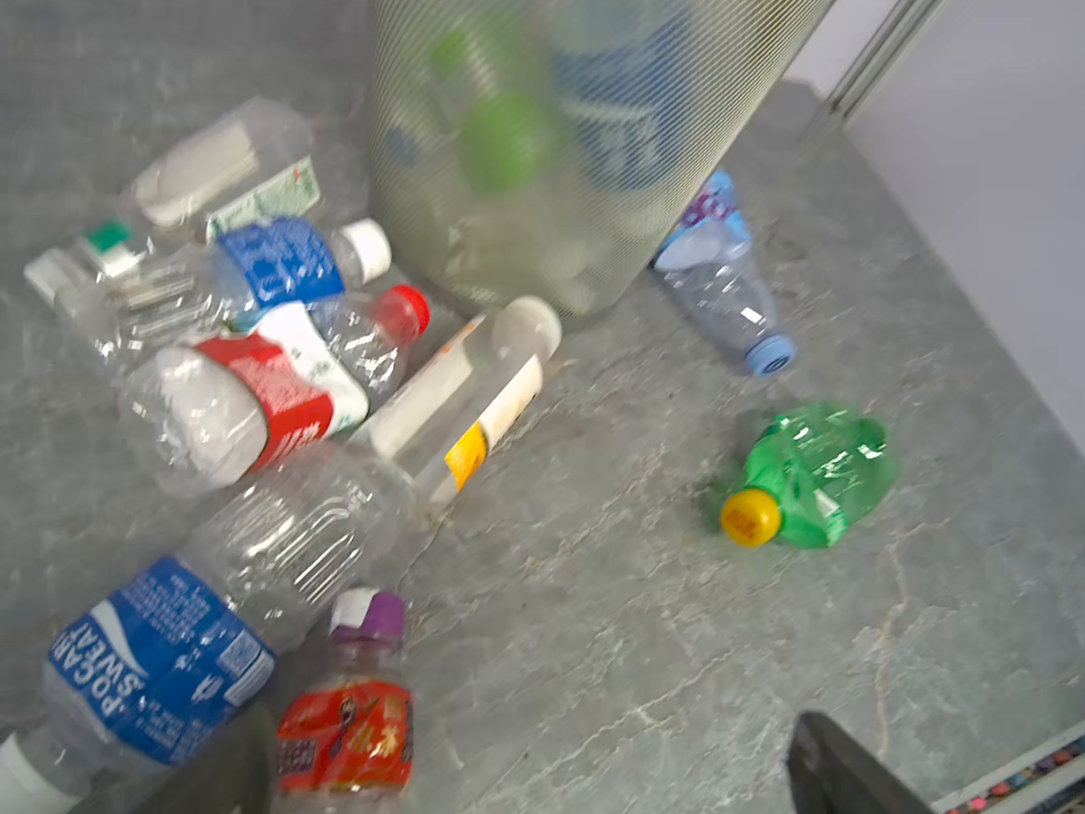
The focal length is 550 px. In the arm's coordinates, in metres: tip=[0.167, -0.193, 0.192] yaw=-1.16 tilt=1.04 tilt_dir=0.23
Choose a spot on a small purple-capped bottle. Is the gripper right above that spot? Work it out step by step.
Small purple-capped bottle: at (349, 720)
Spot straight below the gripper: (397, 779)
Gap right in the image ~ -0.021 m
Gap up in the image ~ 0.018 m
Image right, in the arm's axes = (cos(yaw), sin(yaw)) = (cos(-1.16), sin(-1.16)) = (0.399, -0.917)
Image up, in the arm's axes = (-sin(yaw), cos(yaw)) = (0.917, 0.399)
Move = gap right * image right + gap up * image up = -0.021 * (0.399, -0.917) + 0.018 * (0.917, 0.399) = (0.008, 0.026) m
New position = tip + move = (0.167, -0.193) + (0.008, 0.026) = (0.175, -0.167) m
Length of the move = sqrt(0.008**2 + 0.026**2) = 0.027 m
Lined up (within 0.02 m)? 0.027 >= 0.02, so no
